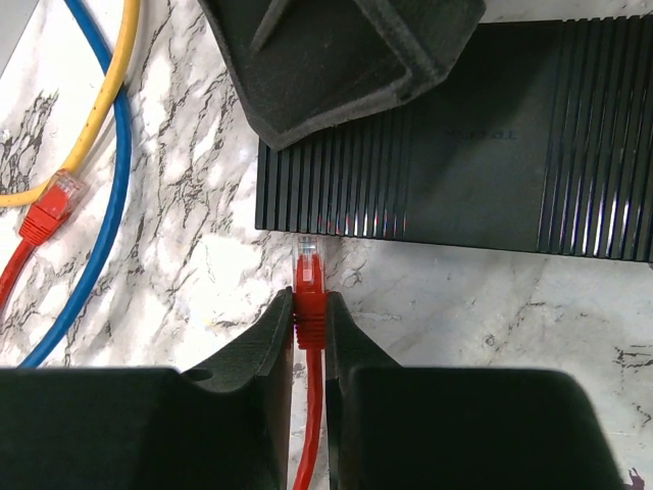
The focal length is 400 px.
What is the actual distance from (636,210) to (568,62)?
45 mm

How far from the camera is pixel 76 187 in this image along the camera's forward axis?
17.7 cm

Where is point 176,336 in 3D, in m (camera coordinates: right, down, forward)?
(-0.070, 0.039, 0.181)

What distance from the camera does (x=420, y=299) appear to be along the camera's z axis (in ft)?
0.497

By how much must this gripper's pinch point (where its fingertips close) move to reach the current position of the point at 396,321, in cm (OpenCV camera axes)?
(3.2, 0.9, 0.6)

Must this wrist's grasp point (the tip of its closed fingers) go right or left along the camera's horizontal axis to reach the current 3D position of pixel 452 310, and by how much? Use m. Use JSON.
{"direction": "right", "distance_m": 0.052}

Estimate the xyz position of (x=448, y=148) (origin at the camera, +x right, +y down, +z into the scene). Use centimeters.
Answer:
(3.6, -3.0, 12.0)

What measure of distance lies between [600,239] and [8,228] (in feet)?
0.841

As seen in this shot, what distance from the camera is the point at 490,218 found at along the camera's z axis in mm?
119

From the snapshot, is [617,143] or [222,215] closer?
[617,143]

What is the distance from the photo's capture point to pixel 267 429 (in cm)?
7.7

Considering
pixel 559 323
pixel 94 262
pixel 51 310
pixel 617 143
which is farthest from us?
pixel 51 310

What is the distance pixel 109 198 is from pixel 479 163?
0.478 ft

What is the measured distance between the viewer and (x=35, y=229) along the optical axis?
0.185m

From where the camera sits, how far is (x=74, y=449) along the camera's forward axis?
0.030 metres

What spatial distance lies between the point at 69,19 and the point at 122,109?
5.4 centimetres

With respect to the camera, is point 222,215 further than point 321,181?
Yes

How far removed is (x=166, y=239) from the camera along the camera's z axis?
178 mm

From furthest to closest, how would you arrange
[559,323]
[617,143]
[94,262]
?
[94,262] → [559,323] → [617,143]

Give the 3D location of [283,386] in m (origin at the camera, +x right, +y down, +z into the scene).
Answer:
(-0.012, 0.034, 0.101)

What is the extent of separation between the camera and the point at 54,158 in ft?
0.624

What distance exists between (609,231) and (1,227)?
263mm

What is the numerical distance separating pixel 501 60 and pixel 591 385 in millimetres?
113

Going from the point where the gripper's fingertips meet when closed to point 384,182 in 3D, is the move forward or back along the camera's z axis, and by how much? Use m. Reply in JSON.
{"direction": "back", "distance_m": 0.023}

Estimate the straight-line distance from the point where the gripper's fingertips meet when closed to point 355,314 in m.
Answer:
0.021

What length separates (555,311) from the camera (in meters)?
0.140
